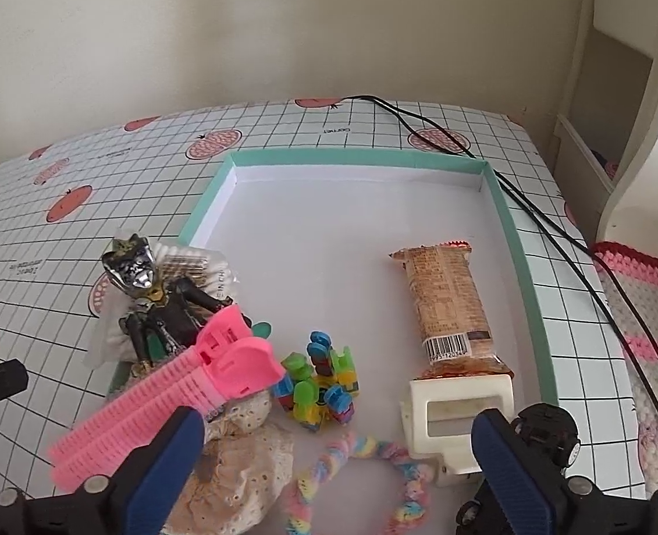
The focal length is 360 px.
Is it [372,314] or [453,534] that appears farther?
[372,314]

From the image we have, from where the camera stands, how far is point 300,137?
398 millimetres

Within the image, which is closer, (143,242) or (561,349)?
(143,242)

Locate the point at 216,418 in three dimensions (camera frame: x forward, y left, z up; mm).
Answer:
(156, 55, -72)

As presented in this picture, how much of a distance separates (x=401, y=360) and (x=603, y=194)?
0.328 m

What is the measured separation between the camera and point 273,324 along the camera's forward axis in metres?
0.222

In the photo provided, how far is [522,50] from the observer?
377mm

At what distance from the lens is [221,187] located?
0.307 metres

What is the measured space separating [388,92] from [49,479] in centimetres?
57.5

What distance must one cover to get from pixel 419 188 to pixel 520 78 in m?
0.304

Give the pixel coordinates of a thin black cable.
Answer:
[550,223]

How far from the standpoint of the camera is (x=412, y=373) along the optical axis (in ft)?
0.632

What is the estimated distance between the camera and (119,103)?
0.569 m

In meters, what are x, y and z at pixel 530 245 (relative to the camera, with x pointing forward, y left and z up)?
(0.266, -0.167, 0.022)

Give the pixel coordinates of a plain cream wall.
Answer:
(241, 3)

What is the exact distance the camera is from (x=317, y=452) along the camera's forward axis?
16.3cm

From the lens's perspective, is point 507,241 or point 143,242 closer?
point 143,242

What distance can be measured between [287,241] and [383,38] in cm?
34.5

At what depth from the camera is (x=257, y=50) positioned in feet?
1.630
